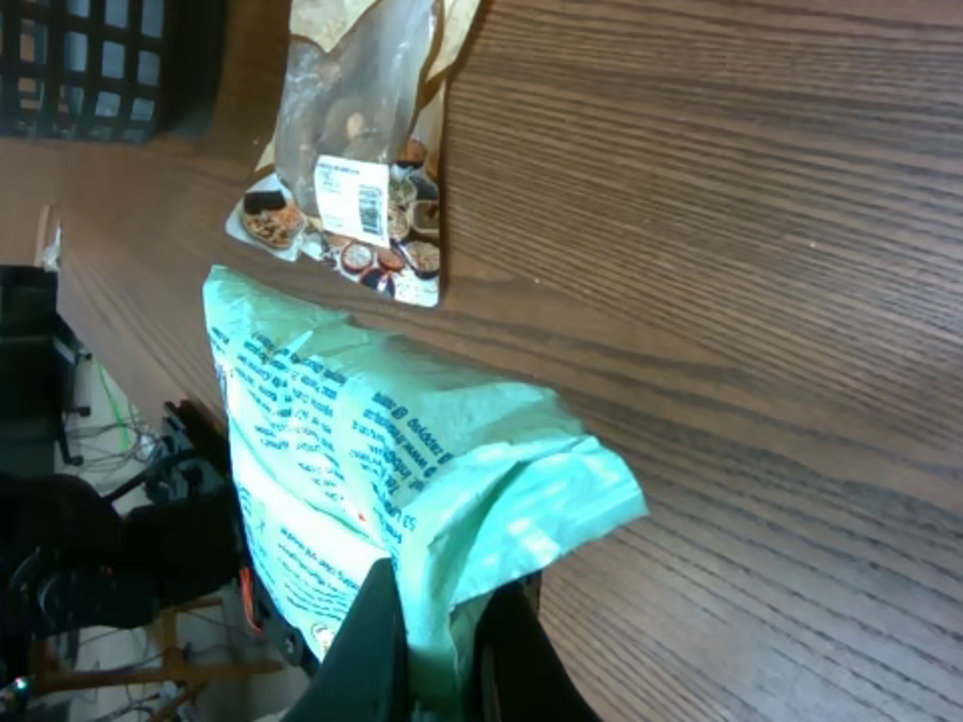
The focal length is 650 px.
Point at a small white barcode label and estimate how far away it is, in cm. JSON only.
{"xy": [352, 183], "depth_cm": 31.4}
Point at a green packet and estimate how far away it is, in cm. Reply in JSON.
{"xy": [422, 462], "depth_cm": 8.2}
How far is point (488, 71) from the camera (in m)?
0.296
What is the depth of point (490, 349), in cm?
30.5
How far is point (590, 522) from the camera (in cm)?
7.9
